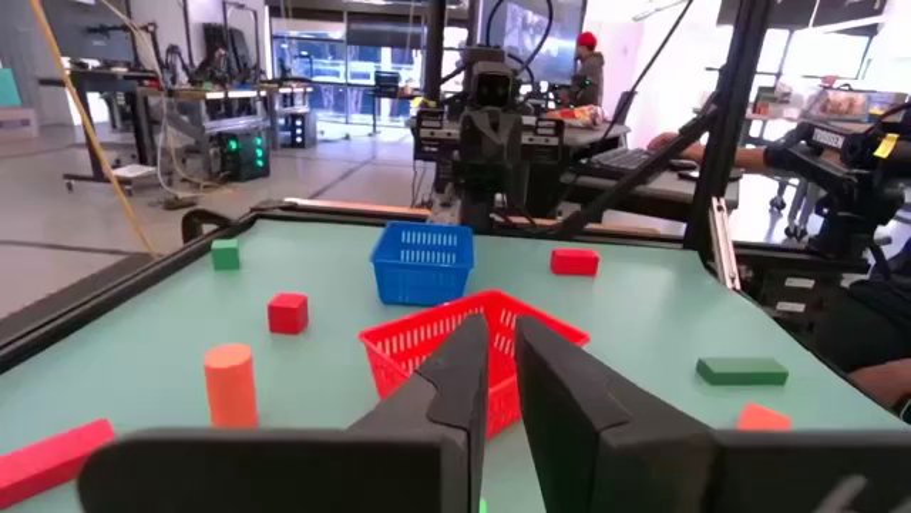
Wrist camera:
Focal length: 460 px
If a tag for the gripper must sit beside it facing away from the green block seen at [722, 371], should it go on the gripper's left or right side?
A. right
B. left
B
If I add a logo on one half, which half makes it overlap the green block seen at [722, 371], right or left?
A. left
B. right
B
